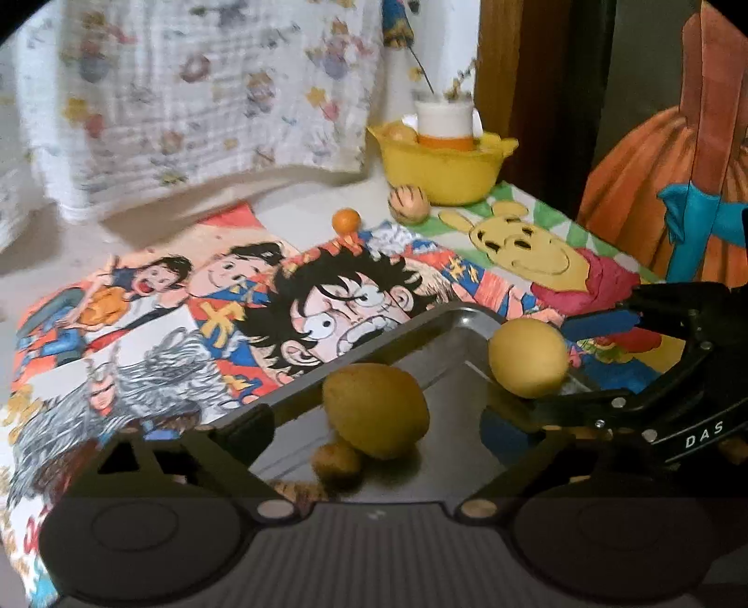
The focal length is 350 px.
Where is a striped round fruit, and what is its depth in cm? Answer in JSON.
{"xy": [409, 204], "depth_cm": 41.0}
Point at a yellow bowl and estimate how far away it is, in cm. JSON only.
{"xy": [442, 173], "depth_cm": 42.1}
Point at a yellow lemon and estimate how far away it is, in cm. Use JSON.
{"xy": [377, 409], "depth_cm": 18.7}
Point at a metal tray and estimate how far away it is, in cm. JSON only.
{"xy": [449, 318], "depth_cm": 29.7}
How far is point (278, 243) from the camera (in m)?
0.40
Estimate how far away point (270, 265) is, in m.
0.37
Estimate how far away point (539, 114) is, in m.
0.51
